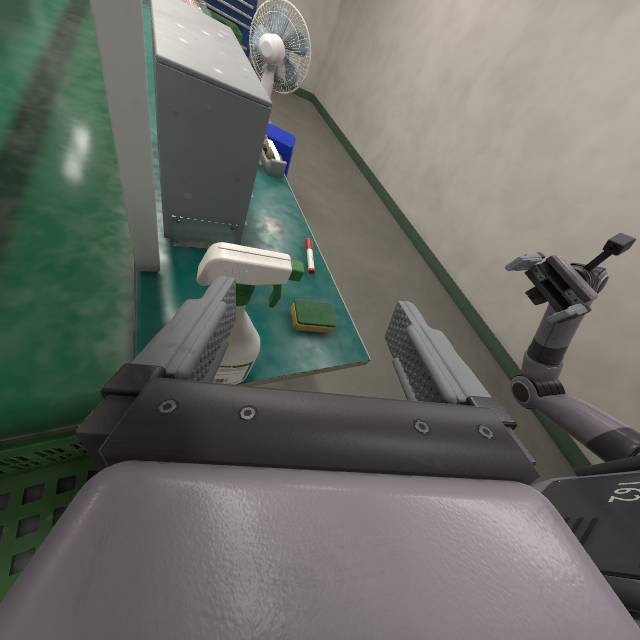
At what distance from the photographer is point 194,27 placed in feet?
1.518

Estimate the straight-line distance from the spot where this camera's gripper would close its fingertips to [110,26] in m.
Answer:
0.342

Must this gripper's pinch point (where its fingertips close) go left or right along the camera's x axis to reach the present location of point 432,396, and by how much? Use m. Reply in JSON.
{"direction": "right", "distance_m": 0.049}

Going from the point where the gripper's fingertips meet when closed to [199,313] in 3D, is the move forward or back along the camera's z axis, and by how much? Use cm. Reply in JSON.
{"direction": "back", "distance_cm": 4.9}

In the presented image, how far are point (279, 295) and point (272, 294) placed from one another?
13mm

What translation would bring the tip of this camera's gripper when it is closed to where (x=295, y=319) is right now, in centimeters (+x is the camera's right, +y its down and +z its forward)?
(-5.0, 0.5, 38.4)

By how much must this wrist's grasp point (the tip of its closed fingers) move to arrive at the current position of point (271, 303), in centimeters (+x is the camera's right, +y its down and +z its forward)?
(-5.3, -1.3, 13.5)

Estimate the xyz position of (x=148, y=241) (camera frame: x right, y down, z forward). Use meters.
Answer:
(-0.292, -0.134, 0.427)

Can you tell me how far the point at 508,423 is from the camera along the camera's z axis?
81 millimetres

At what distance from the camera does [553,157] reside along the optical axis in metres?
1.859

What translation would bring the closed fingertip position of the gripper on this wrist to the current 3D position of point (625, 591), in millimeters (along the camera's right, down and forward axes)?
(213, 194, 20)

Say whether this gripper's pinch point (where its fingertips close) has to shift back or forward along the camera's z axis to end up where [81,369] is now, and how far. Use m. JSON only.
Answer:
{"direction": "forward", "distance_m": 0.200}

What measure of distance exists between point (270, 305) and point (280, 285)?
36mm

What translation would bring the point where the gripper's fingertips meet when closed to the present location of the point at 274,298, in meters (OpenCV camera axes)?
(-0.049, -0.018, 0.129)

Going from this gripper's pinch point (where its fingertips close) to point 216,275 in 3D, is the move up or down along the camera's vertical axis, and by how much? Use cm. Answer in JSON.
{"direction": "up", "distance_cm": 3.5}

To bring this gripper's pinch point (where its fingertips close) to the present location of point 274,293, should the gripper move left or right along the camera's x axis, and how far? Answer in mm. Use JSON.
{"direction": "left", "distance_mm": 48}

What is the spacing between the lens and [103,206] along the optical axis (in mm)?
523

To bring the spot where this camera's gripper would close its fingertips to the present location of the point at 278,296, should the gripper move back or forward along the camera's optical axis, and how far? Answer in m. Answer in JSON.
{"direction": "forward", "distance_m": 0.126}

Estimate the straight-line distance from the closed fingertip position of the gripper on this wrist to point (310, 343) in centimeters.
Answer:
39.5
